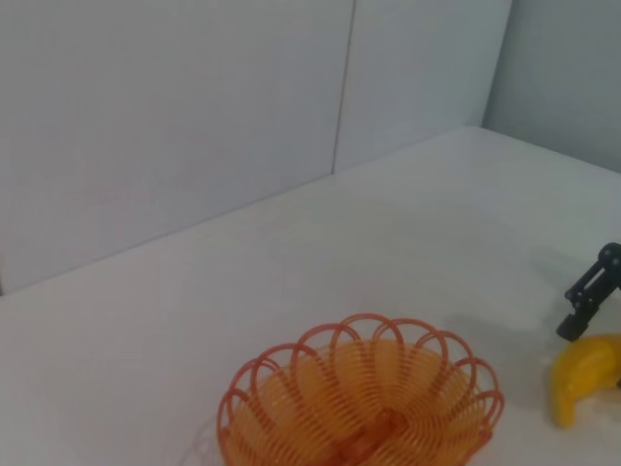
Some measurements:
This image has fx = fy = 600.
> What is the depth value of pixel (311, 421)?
about 35.3 centimeters
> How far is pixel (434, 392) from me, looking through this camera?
about 37.6 centimeters
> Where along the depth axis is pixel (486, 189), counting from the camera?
about 73.2 centimeters
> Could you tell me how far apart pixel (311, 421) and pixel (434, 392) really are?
about 8.1 centimeters
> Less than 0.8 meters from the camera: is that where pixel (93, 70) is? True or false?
true
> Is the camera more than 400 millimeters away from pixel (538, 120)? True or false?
true
